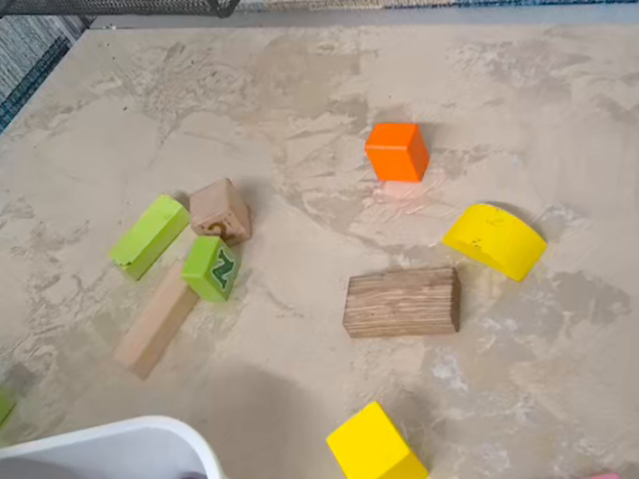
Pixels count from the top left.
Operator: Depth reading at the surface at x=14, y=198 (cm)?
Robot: 58.5 cm.
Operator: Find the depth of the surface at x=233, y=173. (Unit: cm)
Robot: I'd say 47.1 cm.
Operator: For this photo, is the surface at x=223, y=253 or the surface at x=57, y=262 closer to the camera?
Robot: The surface at x=223, y=253, it seems.
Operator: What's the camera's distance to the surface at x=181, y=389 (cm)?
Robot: Close to 37.1 cm.
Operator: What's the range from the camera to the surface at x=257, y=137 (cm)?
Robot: It's 48.5 cm away.
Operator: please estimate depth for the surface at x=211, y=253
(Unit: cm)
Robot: It's roughly 38.7 cm from the lens.
